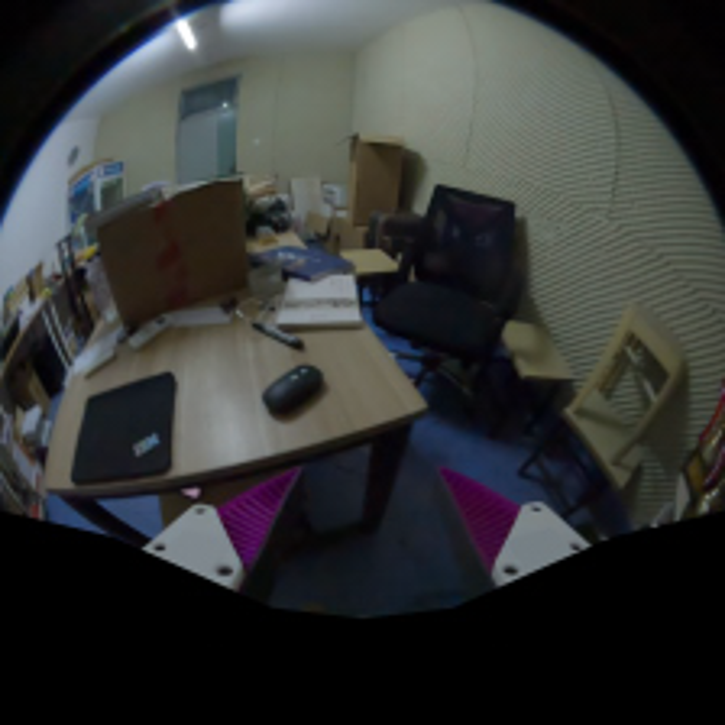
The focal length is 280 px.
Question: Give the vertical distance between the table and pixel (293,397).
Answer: 0.8 inches

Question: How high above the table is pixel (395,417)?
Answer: 0.0 inches

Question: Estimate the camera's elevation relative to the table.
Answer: 12.7 inches

